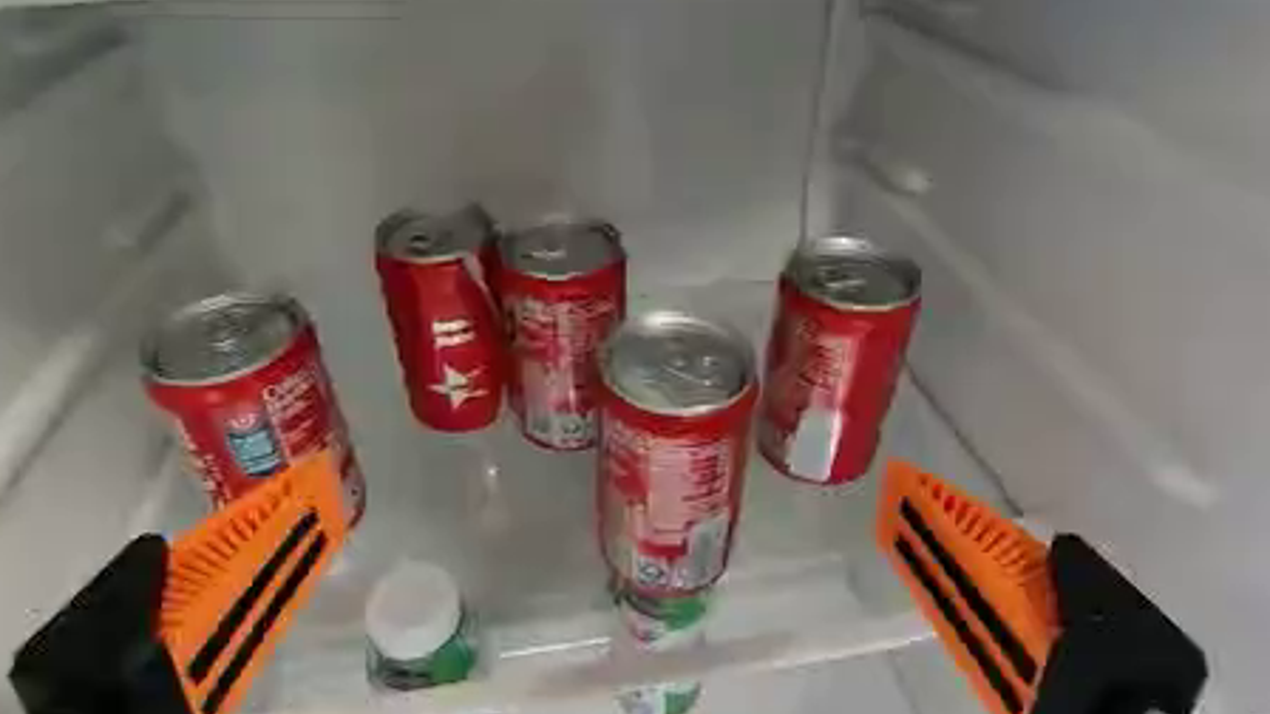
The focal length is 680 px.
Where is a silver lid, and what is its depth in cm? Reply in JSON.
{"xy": [664, 361], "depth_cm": 23.5}
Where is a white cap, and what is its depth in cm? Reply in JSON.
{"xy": [412, 604], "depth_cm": 30.1}
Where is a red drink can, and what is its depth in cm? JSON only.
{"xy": [849, 304], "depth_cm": 26.0}
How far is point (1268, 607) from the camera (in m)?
0.195
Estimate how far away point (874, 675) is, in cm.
40.2
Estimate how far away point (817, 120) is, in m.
0.447
